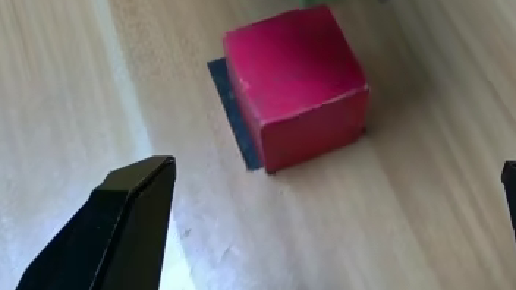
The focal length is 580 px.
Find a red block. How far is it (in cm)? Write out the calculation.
Position in the image: (296, 76)
Edge pixels: (275, 18), (324, 153)
Apparent span = sqrt((324 - 275)**2 + (153 - 18)**2) = 144 px
Real span ~ 5.3 cm
Depth = focal length * real span / apparent span = 580 * 5.3 / 144 = 21.3 cm
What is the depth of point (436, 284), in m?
0.201
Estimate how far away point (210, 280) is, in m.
0.203
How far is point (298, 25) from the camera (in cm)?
20.4
